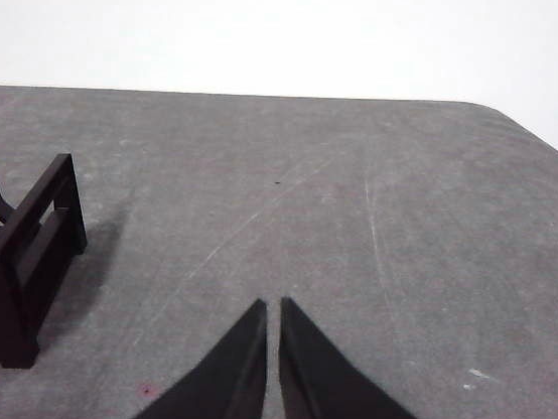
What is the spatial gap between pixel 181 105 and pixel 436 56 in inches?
15.55

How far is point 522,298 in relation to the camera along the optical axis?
34.0cm

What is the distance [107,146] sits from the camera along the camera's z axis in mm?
514

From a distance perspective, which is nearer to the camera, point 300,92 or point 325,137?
point 325,137

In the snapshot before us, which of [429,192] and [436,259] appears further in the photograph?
[429,192]

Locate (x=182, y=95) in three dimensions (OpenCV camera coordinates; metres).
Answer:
(-0.148, -0.176, 0.696)

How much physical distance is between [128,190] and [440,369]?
0.309 m

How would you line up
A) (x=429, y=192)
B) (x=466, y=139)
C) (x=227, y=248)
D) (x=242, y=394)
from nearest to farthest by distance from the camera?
(x=242, y=394) → (x=227, y=248) → (x=429, y=192) → (x=466, y=139)

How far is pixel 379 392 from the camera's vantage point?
0.255 ft

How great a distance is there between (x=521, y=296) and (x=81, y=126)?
504mm

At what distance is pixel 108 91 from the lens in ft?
2.243

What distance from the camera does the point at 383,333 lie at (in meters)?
0.299

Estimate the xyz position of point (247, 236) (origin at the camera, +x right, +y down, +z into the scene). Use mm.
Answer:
(-27, 23, 383)

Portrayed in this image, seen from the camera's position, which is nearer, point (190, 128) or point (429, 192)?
point (429, 192)

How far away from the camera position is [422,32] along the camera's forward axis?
683mm

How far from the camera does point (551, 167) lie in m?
0.556

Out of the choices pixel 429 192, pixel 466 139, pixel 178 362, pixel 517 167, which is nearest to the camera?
pixel 178 362

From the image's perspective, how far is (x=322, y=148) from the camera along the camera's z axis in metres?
0.557

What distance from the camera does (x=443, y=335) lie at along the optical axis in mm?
302

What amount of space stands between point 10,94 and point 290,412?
69.4cm

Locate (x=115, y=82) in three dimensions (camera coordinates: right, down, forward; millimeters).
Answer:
(-248, -194, 686)

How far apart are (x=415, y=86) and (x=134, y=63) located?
435mm

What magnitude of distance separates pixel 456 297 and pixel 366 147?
0.903ft
